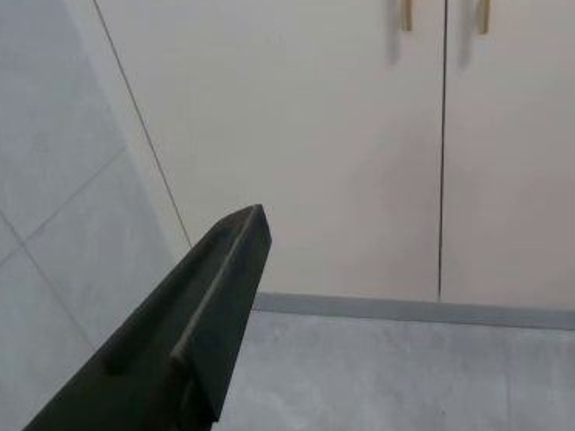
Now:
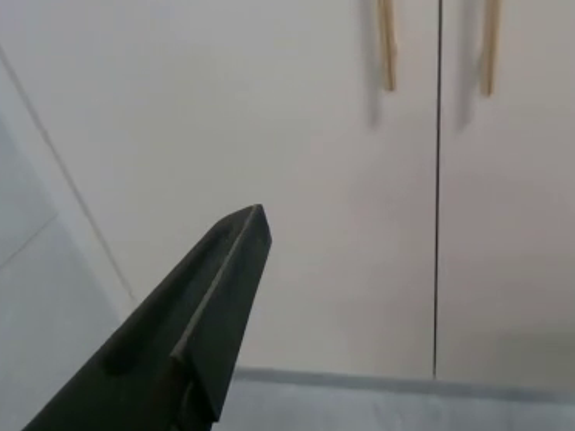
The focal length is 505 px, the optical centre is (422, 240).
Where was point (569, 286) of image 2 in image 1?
[551, 208]
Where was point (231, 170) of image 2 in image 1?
[274, 104]
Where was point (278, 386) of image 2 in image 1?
[299, 320]
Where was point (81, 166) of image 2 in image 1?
[150, 101]
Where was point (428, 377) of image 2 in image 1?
[434, 299]
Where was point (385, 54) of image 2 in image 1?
[402, 1]
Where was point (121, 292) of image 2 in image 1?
[172, 219]
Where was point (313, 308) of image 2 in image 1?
[335, 232]
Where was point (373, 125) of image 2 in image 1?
[391, 63]
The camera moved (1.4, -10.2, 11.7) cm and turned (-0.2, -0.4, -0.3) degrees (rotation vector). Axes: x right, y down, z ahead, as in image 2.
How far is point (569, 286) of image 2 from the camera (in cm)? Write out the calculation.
Match in image 1: (551, 208)
Lens distortion: small
With the camera's turn undone = (551, 208) rotated by (0.2, 0.4, 0.3) degrees = (555, 207)
Shift in y = 207 − 286 = -79 px
Pixels from centre = 207 − 240 = -33 px
Depth = (focal length × move down − pixels from centre × move ahead) / shift = (505 × (-10.2) − (-33) × 11.7) / (-79) = (-5151 − (-386.1)) / (-79) = -4764.9 / (-79) = 60.3 cm
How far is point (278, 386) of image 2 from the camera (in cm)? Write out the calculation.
Match in image 1: (299, 320)
Lens distortion: small
With the camera's turn undone = (299, 320) rotated by (0.2, 0.4, 0.3) degrees = (302, 317)
Shift in y = 317 − 386 = -69 px
Pixels from centre = 317 − 240 = 77 px
Depth = (focal length × move down − pixels from centre × move ahead) / shift = (505 × (-10.2) − 77 × 11.7) / (-69) = (-5151 − 900.9) / (-69) = -6051.9 / (-69) = 87.7 cm
